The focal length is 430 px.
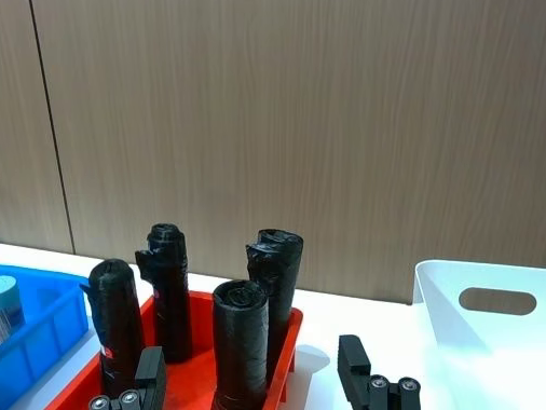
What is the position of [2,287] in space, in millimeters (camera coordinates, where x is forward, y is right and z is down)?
(464, -312, 95)

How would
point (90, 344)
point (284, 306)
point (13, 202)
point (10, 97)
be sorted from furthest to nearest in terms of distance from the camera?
point (13, 202) → point (10, 97) → point (90, 344) → point (284, 306)

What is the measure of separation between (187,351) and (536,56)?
507 millimetres

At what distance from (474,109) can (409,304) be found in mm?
277

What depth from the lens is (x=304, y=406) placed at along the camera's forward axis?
429 mm

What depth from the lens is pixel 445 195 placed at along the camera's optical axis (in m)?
0.56

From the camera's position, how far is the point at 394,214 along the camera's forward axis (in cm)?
58.0

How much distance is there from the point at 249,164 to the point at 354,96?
0.17 metres

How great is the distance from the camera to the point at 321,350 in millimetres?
517

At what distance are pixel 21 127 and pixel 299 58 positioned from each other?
473 millimetres

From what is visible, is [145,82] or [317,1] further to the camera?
[145,82]

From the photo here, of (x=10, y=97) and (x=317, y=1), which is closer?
(x=317, y=1)

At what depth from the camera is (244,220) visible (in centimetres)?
63.7

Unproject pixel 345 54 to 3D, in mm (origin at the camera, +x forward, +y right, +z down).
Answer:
(530, 88, -183)

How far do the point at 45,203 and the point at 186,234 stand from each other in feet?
0.88

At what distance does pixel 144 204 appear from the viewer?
669 mm

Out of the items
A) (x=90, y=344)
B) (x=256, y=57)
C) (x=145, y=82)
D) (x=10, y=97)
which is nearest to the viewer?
(x=90, y=344)

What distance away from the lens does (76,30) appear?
60.3cm

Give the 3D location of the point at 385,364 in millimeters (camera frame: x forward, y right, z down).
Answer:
(495, 130, 185)

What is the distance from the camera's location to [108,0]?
578 mm

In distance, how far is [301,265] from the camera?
639mm

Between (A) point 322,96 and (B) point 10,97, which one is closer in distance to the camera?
(A) point 322,96

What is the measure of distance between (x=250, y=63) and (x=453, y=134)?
0.878 feet
